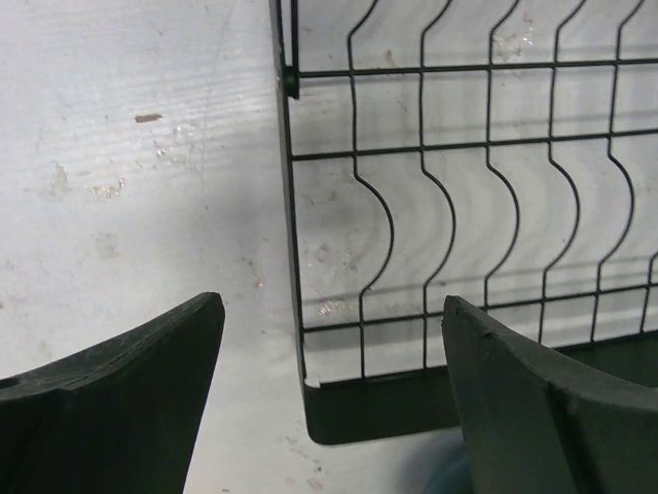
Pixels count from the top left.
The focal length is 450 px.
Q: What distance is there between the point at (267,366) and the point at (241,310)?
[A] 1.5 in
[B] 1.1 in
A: [A]
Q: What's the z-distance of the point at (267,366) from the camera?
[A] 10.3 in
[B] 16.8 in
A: [A]
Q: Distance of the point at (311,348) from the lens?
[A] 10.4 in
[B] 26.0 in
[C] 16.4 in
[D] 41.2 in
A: [A]
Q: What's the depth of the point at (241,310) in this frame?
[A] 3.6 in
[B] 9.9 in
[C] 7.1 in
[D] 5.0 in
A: [B]
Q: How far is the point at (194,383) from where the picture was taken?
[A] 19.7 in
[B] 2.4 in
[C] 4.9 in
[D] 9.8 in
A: [C]
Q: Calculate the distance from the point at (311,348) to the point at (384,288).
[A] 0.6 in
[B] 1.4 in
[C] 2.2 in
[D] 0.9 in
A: [C]
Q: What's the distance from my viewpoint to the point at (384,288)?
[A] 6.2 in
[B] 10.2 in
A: [B]
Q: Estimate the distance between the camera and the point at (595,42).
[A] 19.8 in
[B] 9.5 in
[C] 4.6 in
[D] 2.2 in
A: [B]
